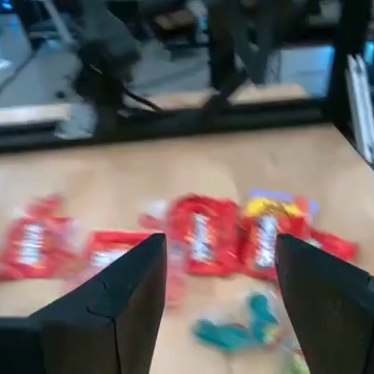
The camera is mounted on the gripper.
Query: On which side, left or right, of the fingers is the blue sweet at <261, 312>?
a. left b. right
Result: b
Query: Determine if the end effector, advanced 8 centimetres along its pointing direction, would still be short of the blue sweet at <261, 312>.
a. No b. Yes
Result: b
